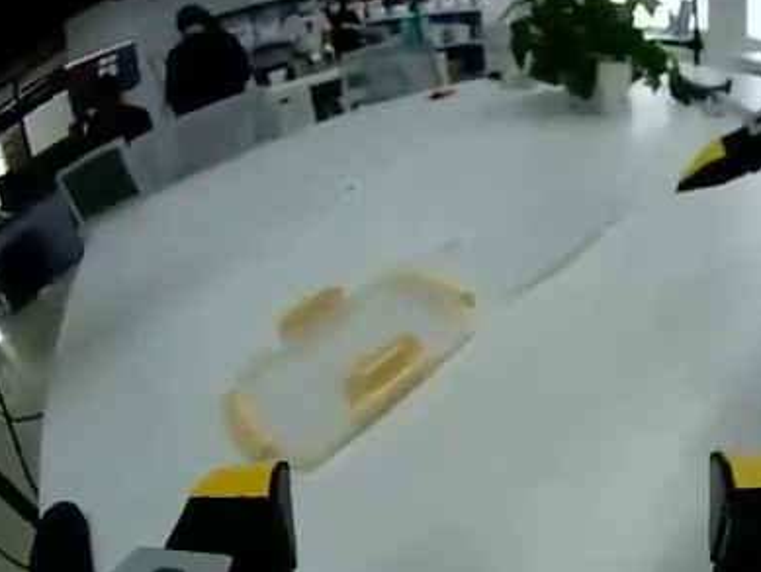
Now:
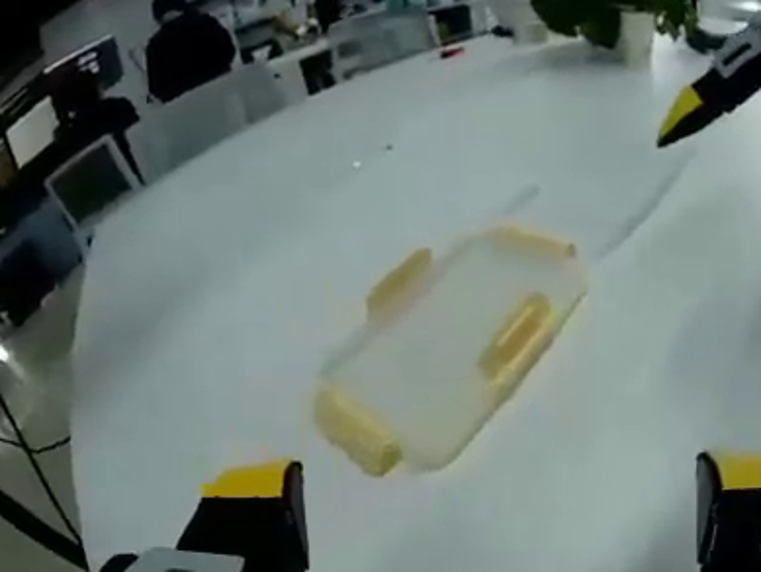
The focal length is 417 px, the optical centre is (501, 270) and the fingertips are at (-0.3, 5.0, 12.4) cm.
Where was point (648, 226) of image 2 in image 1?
[554, 280]
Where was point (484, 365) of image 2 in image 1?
[348, 391]
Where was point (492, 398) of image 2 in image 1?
[356, 421]
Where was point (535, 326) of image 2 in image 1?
[404, 362]
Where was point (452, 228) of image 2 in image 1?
[378, 267]
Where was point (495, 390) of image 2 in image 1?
[359, 415]
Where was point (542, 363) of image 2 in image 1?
[413, 395]
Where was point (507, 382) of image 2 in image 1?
[371, 409]
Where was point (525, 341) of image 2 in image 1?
[392, 375]
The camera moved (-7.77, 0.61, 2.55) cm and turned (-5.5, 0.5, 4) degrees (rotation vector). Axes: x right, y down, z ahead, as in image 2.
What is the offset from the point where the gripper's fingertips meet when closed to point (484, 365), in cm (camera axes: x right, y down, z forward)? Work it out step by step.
Same point in image 1: (348, 391)
Lens distortion: too large to triangulate
Estimated depth ~ 20.6 cm
Right of the camera = (x - centre x) * depth / focal length = (484 - 501) * 20.6 / 417 = -0.8 cm
Down from the camera = (y - centre y) * depth / focal length = (365 - 270) * 20.6 / 417 = 4.7 cm
From the fingertips = (right, down, depth) - fingertips = (-0.8, 4.7, 20.6) - (-0.3, 5.0, 12.4) = (-0.5, -0.3, 8.2) cm
Is that point where the fingertips would close? no
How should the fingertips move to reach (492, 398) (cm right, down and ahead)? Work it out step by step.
Same point in image 1: (356, 421)
Lens distortion: too large to triangulate
Estimated depth ~ 21.3 cm
Right of the camera ~ -0.5 cm
Down from the camera ~ 6.8 cm
From the fingertips = (right, down, depth) - fingertips = (-0.5, 6.8, 21.3) - (-0.3, 5.0, 12.4) = (-0.2, 1.8, 8.9) cm
Is that point where the fingertips would close? no
